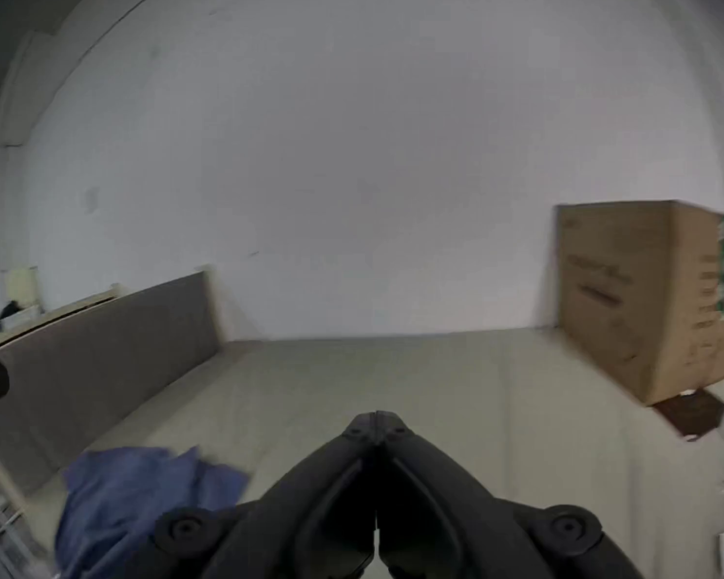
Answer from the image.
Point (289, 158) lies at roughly 40 inches from the camera.
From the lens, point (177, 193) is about 44 inches away.
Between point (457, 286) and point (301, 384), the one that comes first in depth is point (301, 384).
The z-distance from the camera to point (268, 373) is 34 inches.
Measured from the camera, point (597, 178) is 31 inches away.
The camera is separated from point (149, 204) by 46 inches.
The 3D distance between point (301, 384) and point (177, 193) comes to 44 inches.
